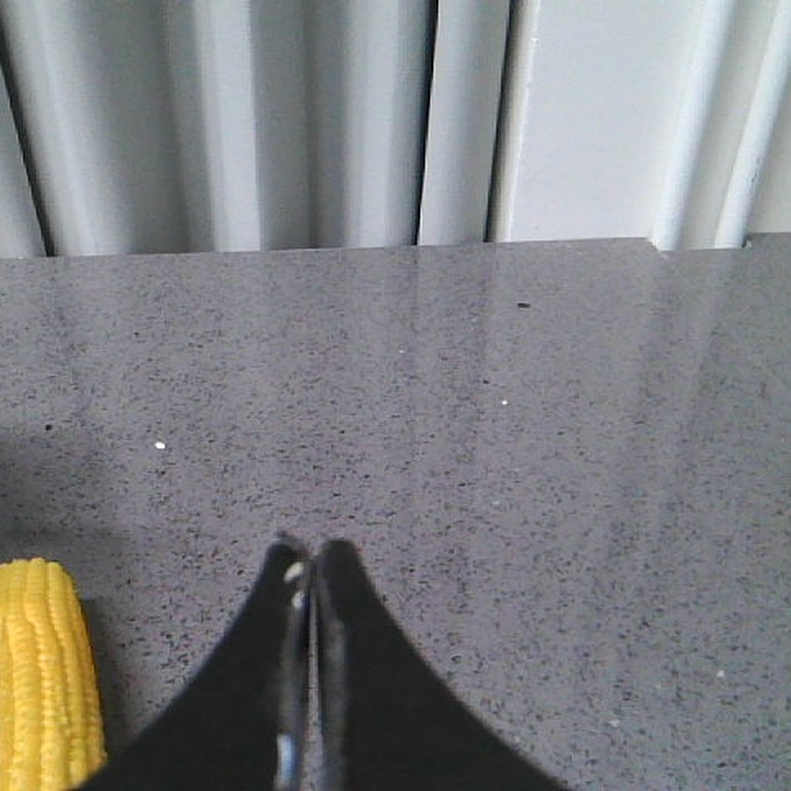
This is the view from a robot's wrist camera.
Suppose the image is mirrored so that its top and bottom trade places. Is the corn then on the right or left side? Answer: left
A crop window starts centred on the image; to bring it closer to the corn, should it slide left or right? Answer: left
